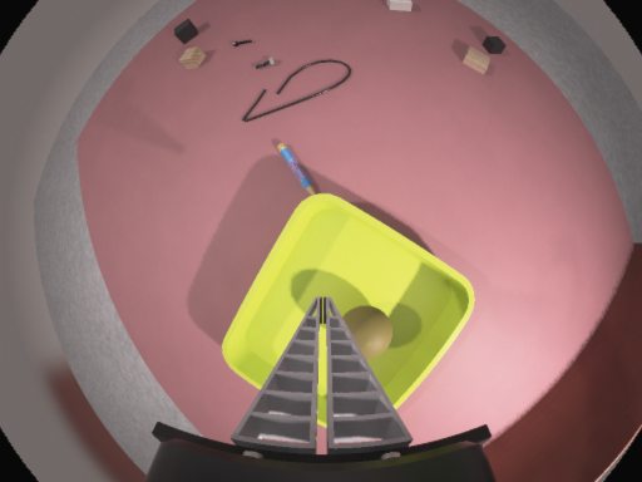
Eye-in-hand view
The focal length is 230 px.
The gripper is lined up with the block at pixel (477, 60) once it moves 226 mm to the right and 256 mm up.
Getting the TCP in line with the ball at pixel (369, 329) takes 42 mm to the right and 63 mm down.
The gap between the jaw tips and the pencil at pixel (296, 168) is about 173 mm.
The in-plane displacement between the gripper axis and the spot at (508, 136) amounts to 257 mm to the right and 140 mm up.
Depth aside, aligning with the spot at (268, 92) needs a move of 78 mm to the left and 184 mm up.
Relative to where the gripper currently aims, the spot at (153, 211) lies 275 mm to the left and 20 mm up.
The side offset from the fingertips to the tray at pixel (351, 281) works out to 31 mm to the right.
Along the camera's viewing axis, the spot at (508, 136) is 222 mm out.
